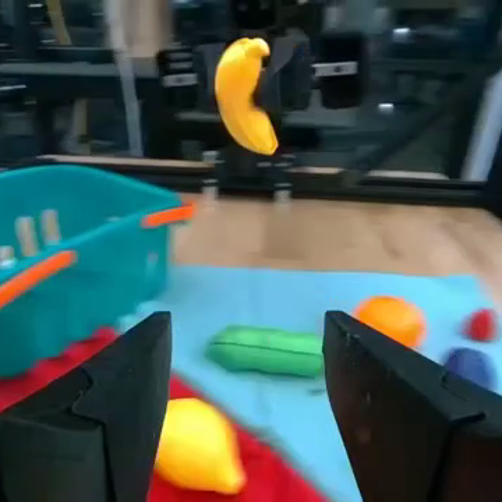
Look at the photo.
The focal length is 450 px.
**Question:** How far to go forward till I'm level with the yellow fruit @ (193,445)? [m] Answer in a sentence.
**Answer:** Measured along the approach axis, the fingertips are short of the yellow fruit @ (193,445) by 0.088 m.

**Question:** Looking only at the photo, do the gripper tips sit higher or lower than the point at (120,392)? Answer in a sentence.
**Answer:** The gripper tips are higher in the photo.

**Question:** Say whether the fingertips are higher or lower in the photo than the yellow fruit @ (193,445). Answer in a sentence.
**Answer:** In the photo, the fingertips appear higher than the yellow fruit @ (193,445).

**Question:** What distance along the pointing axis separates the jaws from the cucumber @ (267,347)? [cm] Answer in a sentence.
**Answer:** Only counting the approach direction, the cucumber @ (267,347) is forward of the fingertip plane by 18.1 cm.

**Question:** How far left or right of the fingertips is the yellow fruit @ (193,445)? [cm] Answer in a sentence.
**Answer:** Seen from the wrist camera, the yellow fruit @ (193,445) is offset from the fingertips by 1.8 cm to the left.

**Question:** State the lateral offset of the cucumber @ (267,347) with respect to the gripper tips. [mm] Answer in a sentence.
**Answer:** Laterally, the cucumber @ (267,347) lies away from the gripper tips by 31 mm to the right.

